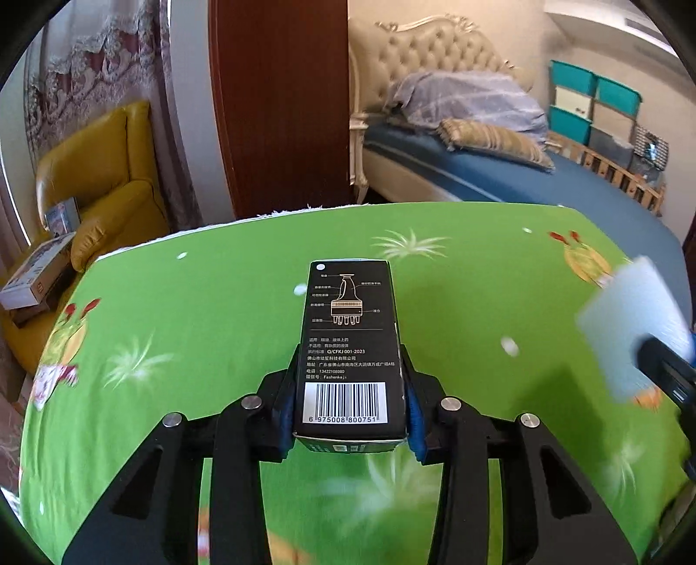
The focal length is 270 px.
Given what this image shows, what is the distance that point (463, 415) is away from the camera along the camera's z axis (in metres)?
0.07

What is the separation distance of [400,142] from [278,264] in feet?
4.43

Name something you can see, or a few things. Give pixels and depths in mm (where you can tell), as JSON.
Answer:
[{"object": "foam block", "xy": [631, 330]}, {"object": "yellow armchair", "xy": [105, 191]}, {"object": "green cartoon-print cloth", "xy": [196, 304], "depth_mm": 200}, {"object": "barcode", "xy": [346, 403], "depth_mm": 83}]

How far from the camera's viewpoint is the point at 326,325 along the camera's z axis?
107 mm

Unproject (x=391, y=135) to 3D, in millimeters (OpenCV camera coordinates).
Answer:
(234, -867, 1346)

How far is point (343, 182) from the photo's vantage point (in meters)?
0.60

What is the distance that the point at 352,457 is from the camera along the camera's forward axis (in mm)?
119

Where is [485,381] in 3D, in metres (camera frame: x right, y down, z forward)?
(0.085, 0.059, 0.146)

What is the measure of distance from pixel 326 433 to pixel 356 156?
1.58m

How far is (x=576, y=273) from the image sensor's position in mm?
221

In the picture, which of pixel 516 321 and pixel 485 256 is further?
pixel 485 256

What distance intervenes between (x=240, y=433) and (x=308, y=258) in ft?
0.62

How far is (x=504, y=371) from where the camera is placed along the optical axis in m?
0.15

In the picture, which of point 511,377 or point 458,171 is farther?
point 458,171

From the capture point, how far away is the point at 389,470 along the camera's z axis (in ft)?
0.37

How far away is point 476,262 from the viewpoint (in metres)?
0.23

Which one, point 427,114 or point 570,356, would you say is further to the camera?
point 427,114

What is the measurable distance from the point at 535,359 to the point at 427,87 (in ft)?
5.07
